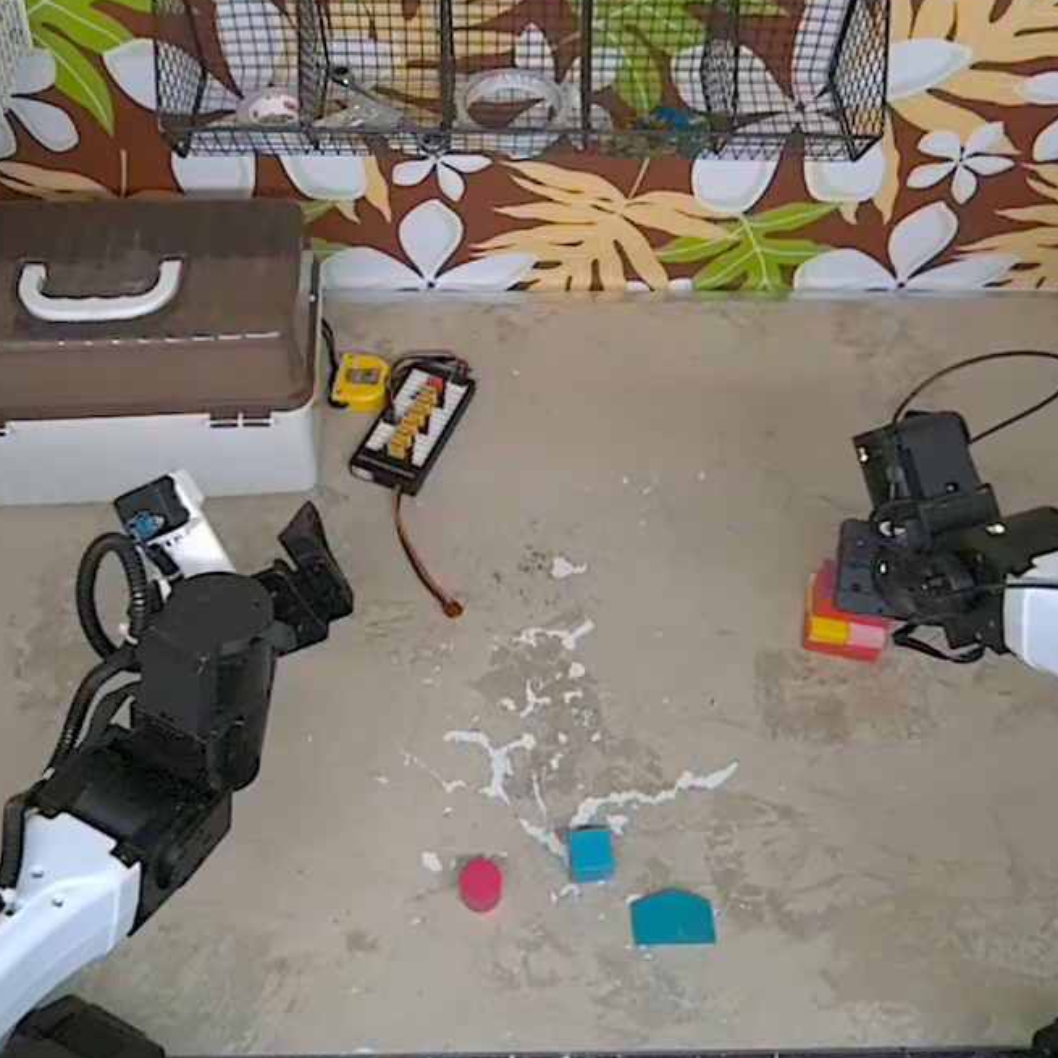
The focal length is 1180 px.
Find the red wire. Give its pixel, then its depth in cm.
(451, 604), 100.0 cm
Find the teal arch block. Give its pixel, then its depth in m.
(663, 918), 0.851 m
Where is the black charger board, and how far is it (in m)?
(432, 391), 1.127 m
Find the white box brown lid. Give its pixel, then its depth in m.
(204, 335), 0.890 m
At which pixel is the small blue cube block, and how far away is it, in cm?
(595, 853), 86.9 cm
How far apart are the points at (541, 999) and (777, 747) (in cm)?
26.4
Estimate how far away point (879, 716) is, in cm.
94.7
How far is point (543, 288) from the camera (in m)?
1.269
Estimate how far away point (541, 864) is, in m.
0.870
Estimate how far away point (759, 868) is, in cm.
87.0
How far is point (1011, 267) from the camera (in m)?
1.250
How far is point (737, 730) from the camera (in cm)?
93.7
